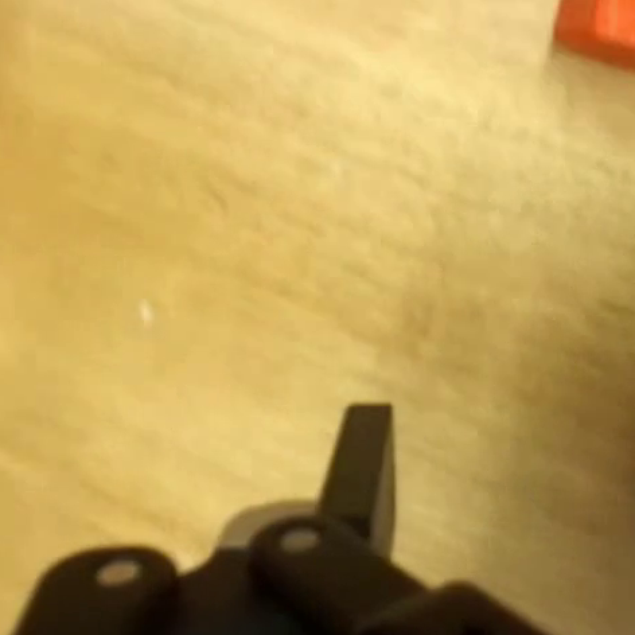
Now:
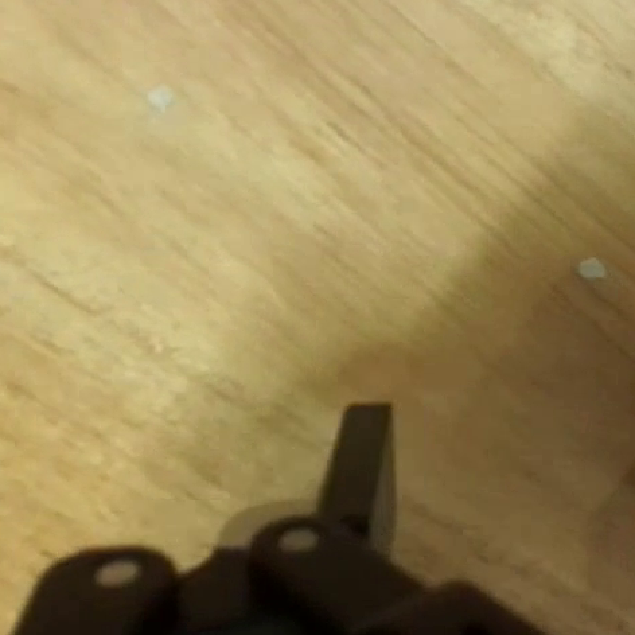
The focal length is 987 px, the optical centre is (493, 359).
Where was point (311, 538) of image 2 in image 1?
on the gripper
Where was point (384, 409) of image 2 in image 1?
on the gripper
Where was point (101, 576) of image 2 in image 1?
on the gripper
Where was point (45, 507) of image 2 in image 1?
[208, 163]
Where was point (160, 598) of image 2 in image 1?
on the gripper
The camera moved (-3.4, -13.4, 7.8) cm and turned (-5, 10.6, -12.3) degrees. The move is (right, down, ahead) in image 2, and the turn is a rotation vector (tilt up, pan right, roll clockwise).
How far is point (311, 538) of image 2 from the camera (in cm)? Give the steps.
Match in image 1: it moves with the camera, so can't triangulate
Depth ≈ 11.3 cm
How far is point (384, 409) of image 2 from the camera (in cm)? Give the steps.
Match in image 1: it moves with the camera, so can't triangulate
Depth ≈ 15.0 cm
